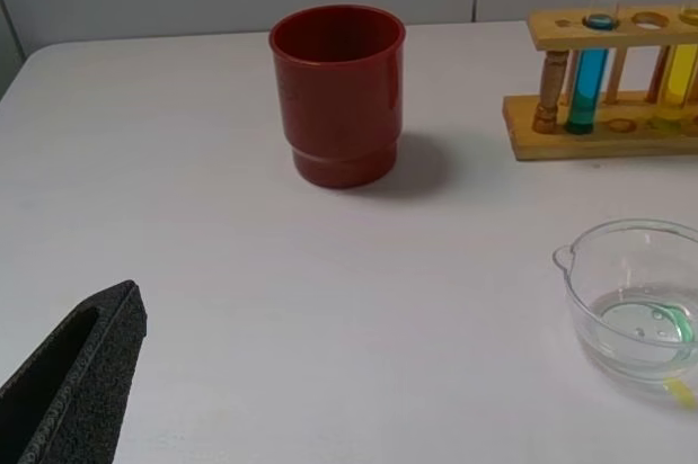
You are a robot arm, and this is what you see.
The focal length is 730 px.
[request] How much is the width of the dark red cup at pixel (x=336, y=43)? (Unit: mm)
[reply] about 73 mm
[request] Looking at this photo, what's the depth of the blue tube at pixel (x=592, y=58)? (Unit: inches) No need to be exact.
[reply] about 17 in
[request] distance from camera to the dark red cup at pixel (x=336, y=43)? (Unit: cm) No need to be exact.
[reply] about 47 cm
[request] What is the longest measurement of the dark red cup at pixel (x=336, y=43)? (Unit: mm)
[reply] about 116 mm
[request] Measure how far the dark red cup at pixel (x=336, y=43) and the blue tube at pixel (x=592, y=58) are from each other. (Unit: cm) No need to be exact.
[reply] about 16 cm
